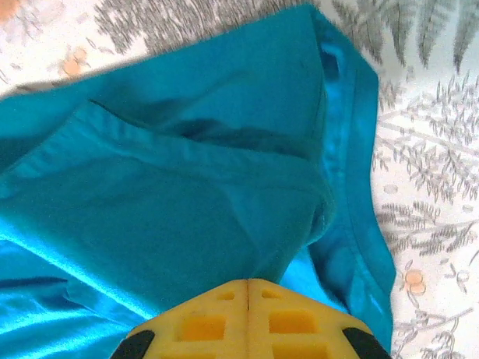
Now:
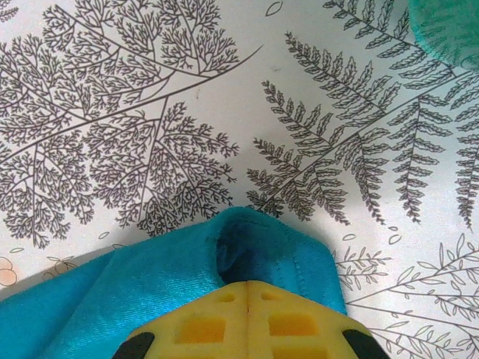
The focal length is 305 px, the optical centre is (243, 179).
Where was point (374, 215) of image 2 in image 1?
[399, 58]
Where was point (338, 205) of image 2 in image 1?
[377, 50]
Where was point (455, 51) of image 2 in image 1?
out of view
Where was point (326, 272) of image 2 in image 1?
[364, 89]
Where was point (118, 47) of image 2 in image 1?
out of view
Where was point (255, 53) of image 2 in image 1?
out of view
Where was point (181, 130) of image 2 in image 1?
out of view
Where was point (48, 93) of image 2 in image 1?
out of view
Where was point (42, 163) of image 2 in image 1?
[183, 1]
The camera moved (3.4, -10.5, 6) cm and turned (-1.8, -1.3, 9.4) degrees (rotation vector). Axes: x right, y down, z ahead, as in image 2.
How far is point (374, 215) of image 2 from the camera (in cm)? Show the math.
Match in image 1: (399, 58)
Lens distortion: small
With the camera's turn undone = (399, 58) rotated by (1.8, 1.3, -9.4) degrees = (387, 20)
Shift in y = 20 - 215 = -195 px
Pixels from centre = 20 - 179 = -159 px
Depth = (focal length * move down - pixels from centre * move ahead) / shift = (305 * (-10.5) - (-159) * 6) / (-195) = (-3202.5 - (-954)) / (-195) = -2248.5 / (-195) = 11.5 cm
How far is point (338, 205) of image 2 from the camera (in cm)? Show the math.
Match in image 1: (377, 50)
Lens distortion: small
With the camera's turn undone = (377, 50) rotated by (1.8, 1.3, -9.4) degrees = (363, 16)
Shift in y = 16 - 205 = -189 px
Pixels from centre = 16 - 179 = -163 px
Depth = (focal length * move down - pixels from centre * move ahead) / shift = (305 * (-10.5) - (-163) * 6) / (-189) = (-3202.5 - (-978)) / (-189) = -2224.5 / (-189) = 11.8 cm
